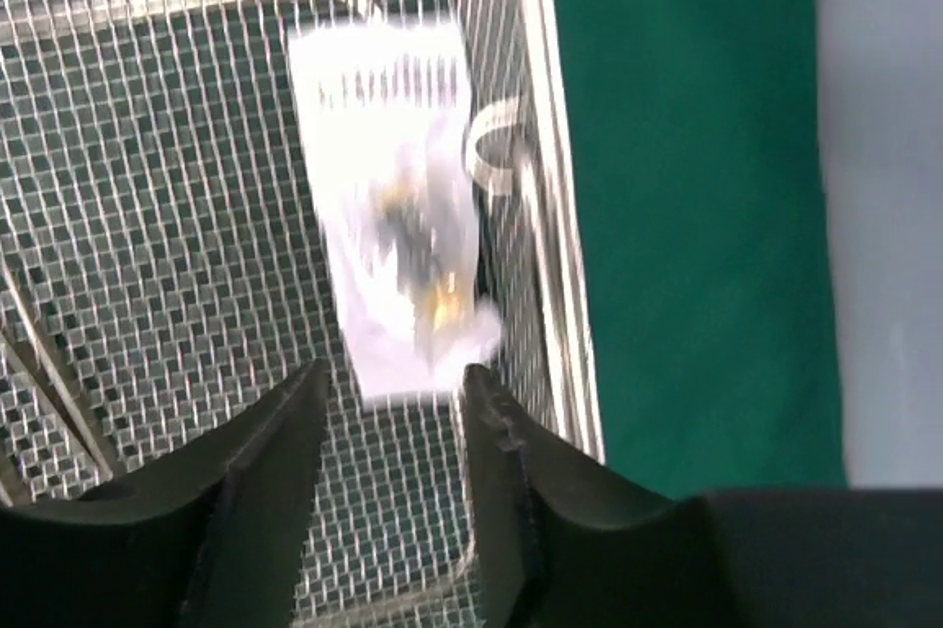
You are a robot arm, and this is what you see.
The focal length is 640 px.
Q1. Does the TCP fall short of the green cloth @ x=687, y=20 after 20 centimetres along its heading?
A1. No.

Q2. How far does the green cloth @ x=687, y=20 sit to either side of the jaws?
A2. 0.091 metres to the right.

